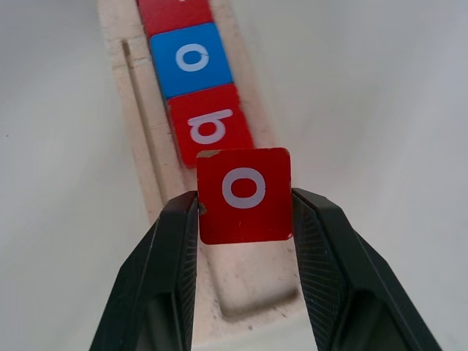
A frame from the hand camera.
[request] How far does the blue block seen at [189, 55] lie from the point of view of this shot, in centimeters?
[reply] 12.9
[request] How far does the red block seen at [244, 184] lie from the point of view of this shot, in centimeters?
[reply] 9.6
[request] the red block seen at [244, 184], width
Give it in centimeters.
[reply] 3.1
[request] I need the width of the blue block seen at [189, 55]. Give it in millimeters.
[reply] 32
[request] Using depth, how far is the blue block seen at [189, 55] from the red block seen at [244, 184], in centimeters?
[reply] 7.0
